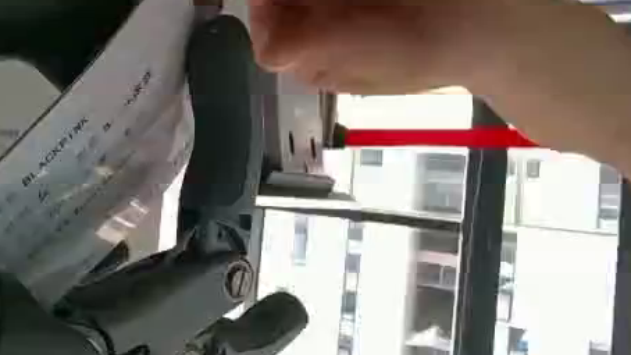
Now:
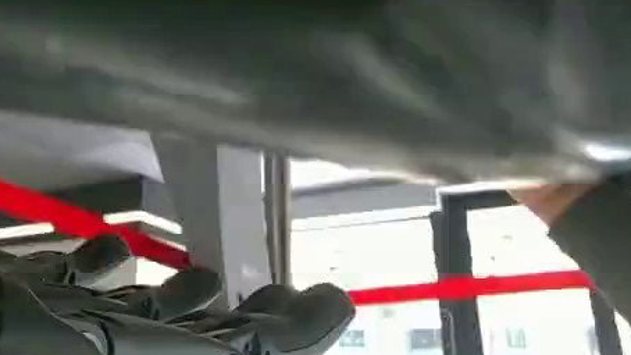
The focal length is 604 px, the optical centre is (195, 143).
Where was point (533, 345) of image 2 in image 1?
[546, 178]
